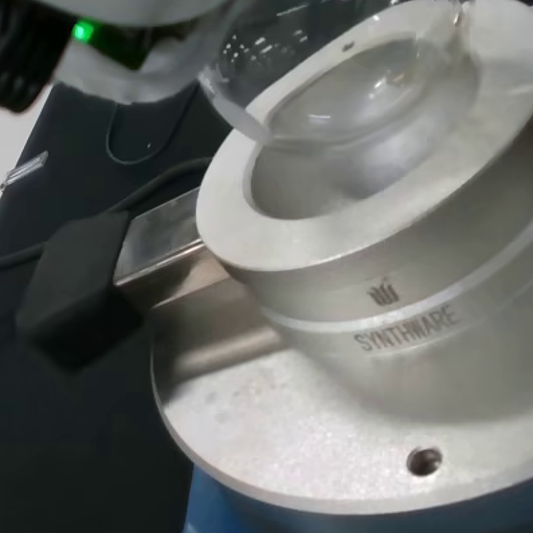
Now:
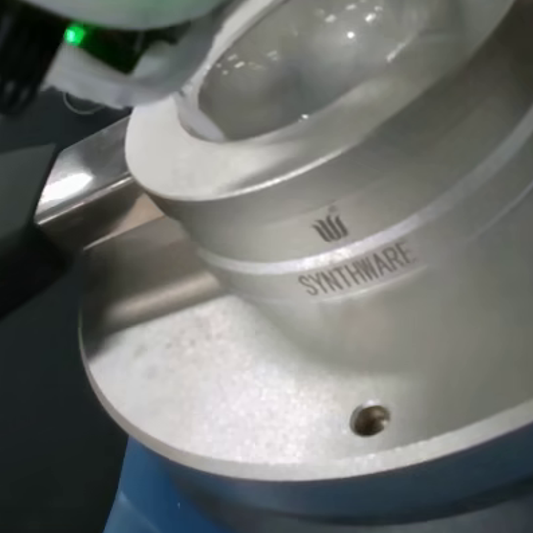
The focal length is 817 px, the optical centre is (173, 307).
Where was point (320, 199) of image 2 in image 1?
[375, 270]
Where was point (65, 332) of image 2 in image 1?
[117, 372]
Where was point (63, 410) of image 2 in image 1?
[119, 447]
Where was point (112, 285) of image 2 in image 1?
[179, 338]
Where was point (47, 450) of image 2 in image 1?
[105, 485]
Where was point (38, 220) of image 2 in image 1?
[116, 282]
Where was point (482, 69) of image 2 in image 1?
[513, 161]
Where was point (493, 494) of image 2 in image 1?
out of view
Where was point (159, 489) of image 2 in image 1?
[225, 522]
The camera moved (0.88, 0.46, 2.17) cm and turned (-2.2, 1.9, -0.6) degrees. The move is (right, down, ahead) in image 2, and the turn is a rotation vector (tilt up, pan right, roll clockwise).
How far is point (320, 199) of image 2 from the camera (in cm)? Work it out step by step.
Same point in image 1: (375, 270)
Lens distortion: small
Without the rotation = (375, 270) rotated by (2.2, -1.9, 0.6) degrees = (347, 241)
Disparity in y = 241 - 199 = 42 px
Pixels from centre = 241 - 307 = -66 px
Depth = (focal length × move down - pixels from centre × move ahead) / disparity = (817 × 0.46 - (-66) × 2.17) / 42 = (375.82 - (-143.22)) / 42 = 519.04 / 42 = 12.4 cm
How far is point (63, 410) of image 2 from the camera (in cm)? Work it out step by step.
Same point in image 1: (119, 447)
Lens distortion: small
Without the rotation = (119, 447) rotated by (2.2, -1.9, 0.6) degrees = (91, 415)
Disparity in x = 91 - 63 = 28 px
Pixels from centre = 91 - 173 = -82 px
Depth = (focal length × move right - pixels from centre × move ahead) / disparity = (817 × 0.88 - (-82) × 2.17) / 28 = (718.96 - (-177.94)) / 28 = 896.9 / 28 = 32.0 cm
